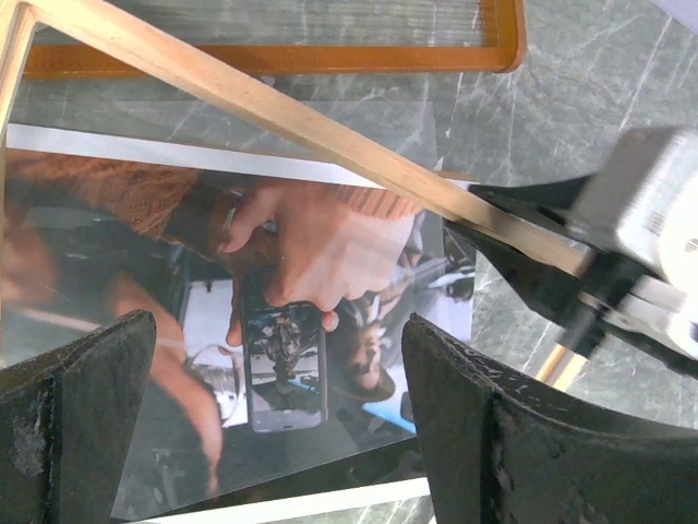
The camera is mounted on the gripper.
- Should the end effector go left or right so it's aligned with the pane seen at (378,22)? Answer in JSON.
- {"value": "right"}
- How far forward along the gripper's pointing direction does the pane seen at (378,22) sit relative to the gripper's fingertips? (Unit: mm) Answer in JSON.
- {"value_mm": 345}
